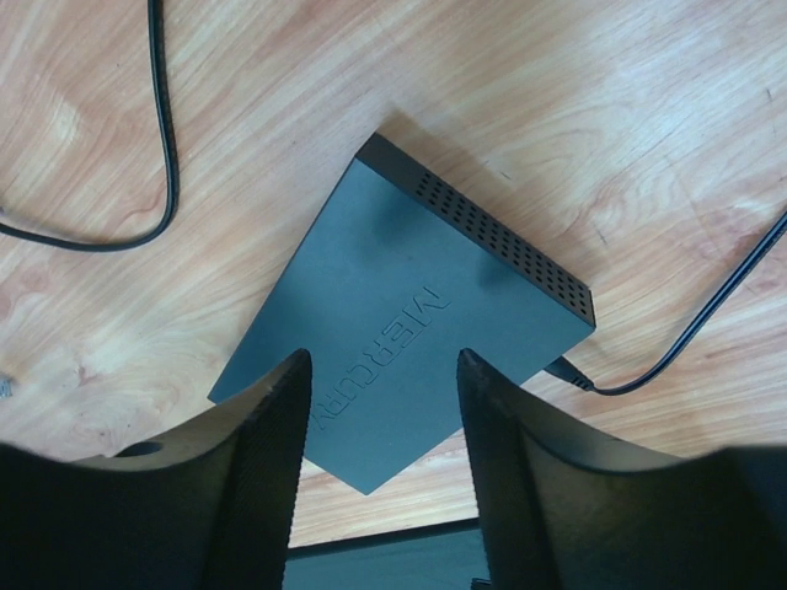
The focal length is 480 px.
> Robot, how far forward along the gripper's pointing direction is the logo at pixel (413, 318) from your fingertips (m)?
0.027m
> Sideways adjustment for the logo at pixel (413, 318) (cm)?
1.1cm right
